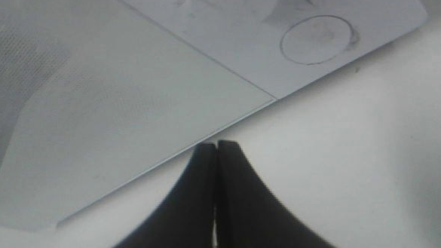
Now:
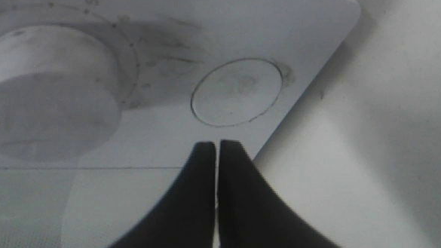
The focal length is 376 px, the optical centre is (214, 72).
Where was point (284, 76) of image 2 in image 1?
[351, 42]
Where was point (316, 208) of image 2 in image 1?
[320, 142]
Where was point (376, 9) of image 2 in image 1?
[424, 27]
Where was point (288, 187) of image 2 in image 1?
[300, 124]
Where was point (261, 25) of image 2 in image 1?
[366, 0]
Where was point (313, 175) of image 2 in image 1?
[325, 120]
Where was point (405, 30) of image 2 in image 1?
[439, 47]
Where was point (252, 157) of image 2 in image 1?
[287, 93]
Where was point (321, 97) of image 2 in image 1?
[355, 72]
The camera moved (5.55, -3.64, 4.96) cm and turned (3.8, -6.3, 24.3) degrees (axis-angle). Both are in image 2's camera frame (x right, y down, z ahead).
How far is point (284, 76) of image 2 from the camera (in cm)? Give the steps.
Same point in image 1: (351, 42)
Lens distortion: small
Corrected for the turn = (351, 42) rotated by (-3.8, 6.3, -24.3) degrees = (377, 1)
Parallax in x = 377 - 284 = 93 px
Pixels from centre = 377 - 214 = 163 px
Depth = (focal length · move right - pixels from centre · move ahead) / parallax = (376 · 5.55 - 163 · 4.96) / 93 = (2086.8 - 808.48) / 93 = 1278.32 / 93 = 13.7 cm
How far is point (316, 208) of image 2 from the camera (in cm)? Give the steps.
Same point in image 1: (320, 142)
Lens distortion: small
Corrected for the turn = (320, 142) rotated by (-3.8, 6.3, -24.3) degrees = (393, 109)
Parallax in y = 109 - 208 = -99 px
Pixels from centre = 109 - 72 = 37 px
Depth = (focal length · move down - pixels from centre · move ahead) / parallax = (376 · (-3.64) - 37 · 4.96) / (-99) = (-1368.64 - 183.52) / (-99) = -1552.16 / (-99) = 15.7 cm
